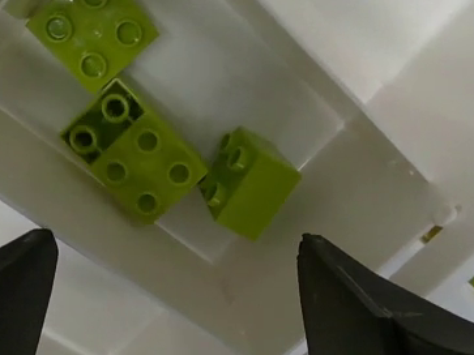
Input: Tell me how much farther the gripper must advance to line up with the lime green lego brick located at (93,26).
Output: 65 millimeters.
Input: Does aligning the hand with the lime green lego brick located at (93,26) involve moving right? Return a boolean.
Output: False
